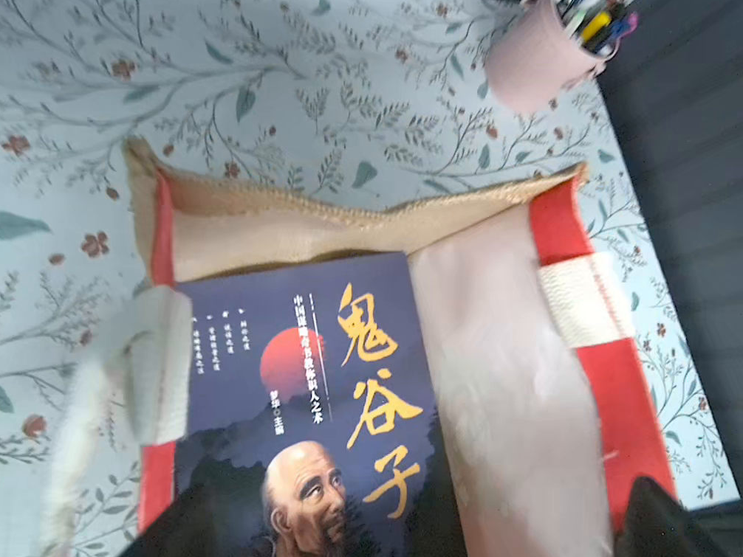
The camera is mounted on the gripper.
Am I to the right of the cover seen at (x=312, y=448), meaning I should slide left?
yes
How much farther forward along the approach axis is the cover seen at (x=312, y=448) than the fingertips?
11.9 centimetres
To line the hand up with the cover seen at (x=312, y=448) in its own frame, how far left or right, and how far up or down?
5.5 centimetres left, then 12.8 centimetres down
